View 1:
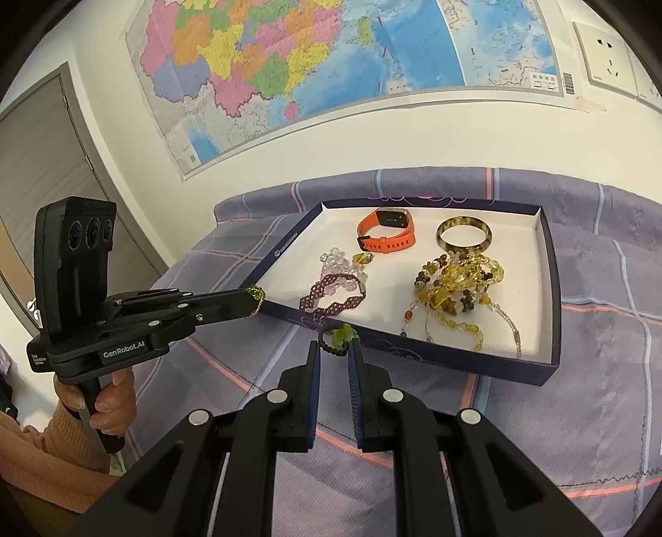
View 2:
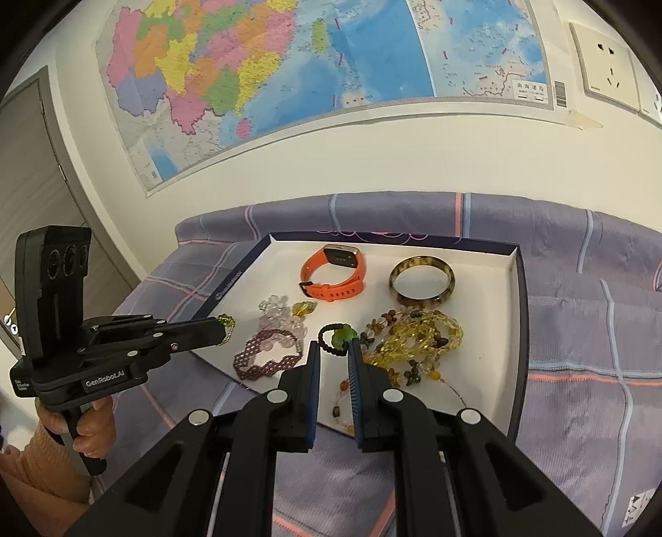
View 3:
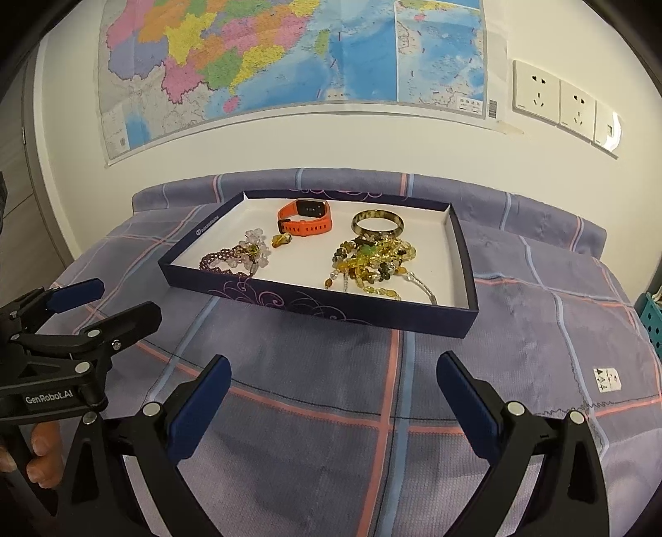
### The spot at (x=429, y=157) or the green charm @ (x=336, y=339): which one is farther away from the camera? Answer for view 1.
The spot at (x=429, y=157) is further away.

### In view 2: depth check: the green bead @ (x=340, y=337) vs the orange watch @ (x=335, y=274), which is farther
Probably the orange watch.

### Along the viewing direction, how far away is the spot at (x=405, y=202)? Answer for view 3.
About 30.0 cm from the camera.

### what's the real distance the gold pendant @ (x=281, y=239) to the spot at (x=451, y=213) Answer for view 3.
Roughly 20.5 cm in a straight line.

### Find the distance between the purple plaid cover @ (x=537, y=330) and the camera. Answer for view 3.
The depth is 16.6 cm.

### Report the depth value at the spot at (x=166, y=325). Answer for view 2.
It's about 15.2 cm away.

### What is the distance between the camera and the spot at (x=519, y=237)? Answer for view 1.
Depth: 21.1 cm.

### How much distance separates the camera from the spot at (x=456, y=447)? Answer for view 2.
I'd estimate 6.0 cm.

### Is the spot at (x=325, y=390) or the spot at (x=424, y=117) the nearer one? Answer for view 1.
The spot at (x=325, y=390) is nearer the lens.

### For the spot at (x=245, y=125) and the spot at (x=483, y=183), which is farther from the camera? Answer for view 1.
I'd go with the spot at (x=245, y=125).

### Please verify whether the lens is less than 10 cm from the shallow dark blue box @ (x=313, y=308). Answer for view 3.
no

